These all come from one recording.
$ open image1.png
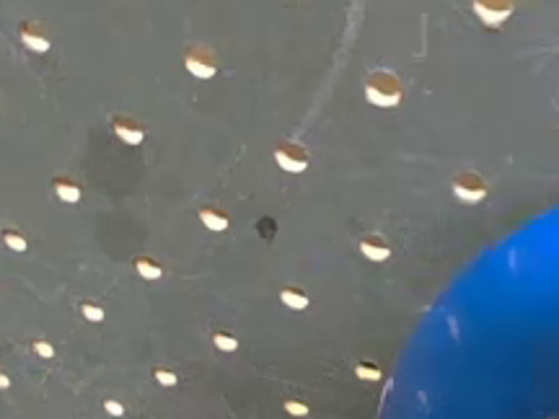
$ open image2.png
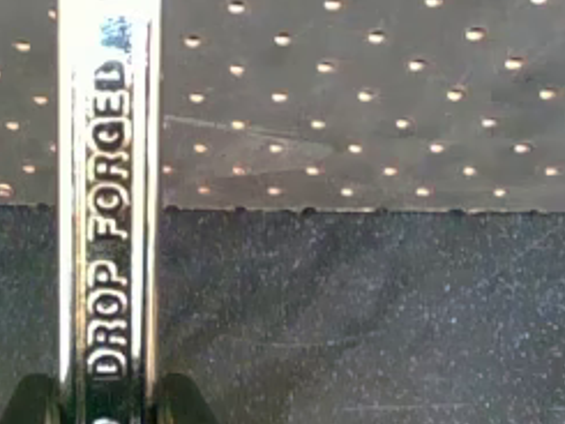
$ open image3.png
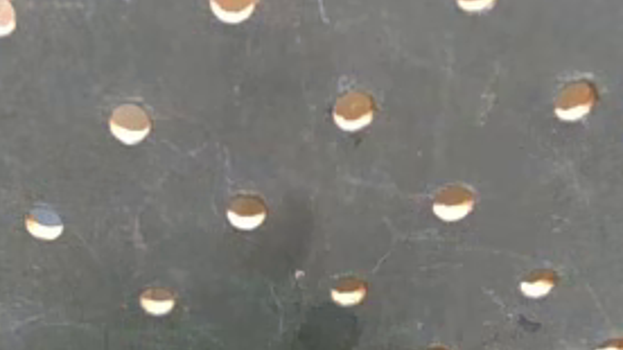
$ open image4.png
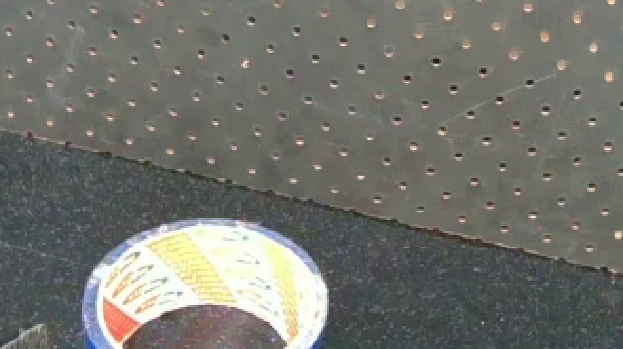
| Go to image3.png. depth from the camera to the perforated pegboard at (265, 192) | 9.6cm |
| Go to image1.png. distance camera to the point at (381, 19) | 11.2cm |
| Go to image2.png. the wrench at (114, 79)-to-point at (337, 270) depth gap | 21.1cm |
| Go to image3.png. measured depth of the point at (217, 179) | 9.5cm |
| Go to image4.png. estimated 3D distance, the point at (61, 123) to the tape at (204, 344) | 18.4cm |
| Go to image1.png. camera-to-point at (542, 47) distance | 10.8cm |
